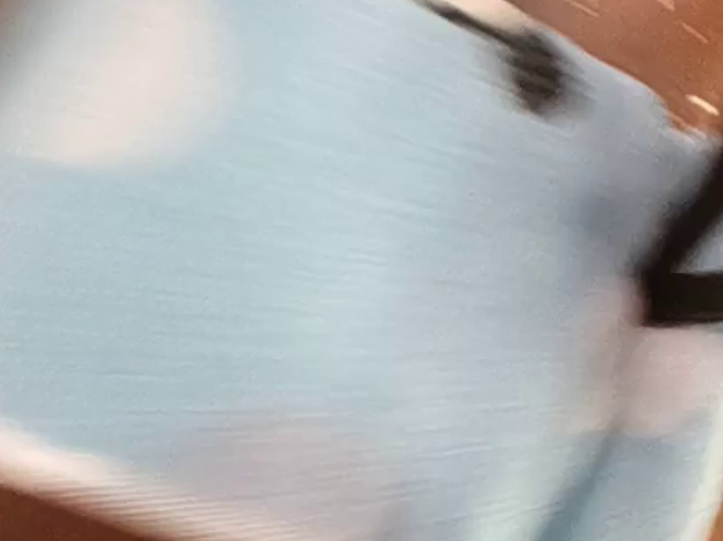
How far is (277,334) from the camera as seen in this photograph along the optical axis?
0.367 ft

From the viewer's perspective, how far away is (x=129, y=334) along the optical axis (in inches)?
3.89

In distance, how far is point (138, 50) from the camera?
105 millimetres

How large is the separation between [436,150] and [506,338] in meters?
0.045

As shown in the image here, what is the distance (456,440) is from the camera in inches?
4.87

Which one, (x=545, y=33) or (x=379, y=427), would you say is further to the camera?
(x=545, y=33)

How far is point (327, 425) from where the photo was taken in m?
0.113

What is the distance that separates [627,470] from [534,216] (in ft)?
0.216

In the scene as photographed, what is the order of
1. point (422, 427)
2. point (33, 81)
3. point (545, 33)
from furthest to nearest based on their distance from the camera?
point (545, 33) → point (422, 427) → point (33, 81)

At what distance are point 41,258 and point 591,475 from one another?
128mm

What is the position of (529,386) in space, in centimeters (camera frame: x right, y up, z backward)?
(3.9, -2.7, -13.3)

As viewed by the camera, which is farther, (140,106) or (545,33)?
(545,33)

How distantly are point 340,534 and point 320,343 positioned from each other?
3.9 cm

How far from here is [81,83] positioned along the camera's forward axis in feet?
0.337

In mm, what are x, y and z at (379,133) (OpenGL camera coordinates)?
(4, 29, -125)

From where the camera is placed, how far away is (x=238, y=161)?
0.369 ft

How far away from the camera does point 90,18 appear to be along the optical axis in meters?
0.105

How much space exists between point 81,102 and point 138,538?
0.082 m

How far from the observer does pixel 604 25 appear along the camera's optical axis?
16.5 centimetres

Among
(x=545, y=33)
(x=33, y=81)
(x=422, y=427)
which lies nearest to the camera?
(x=33, y=81)

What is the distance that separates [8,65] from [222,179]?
0.050 m

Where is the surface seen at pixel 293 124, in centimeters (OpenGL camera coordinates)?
(-1.4, 2.9, -11.8)

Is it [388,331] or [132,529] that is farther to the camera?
[388,331]
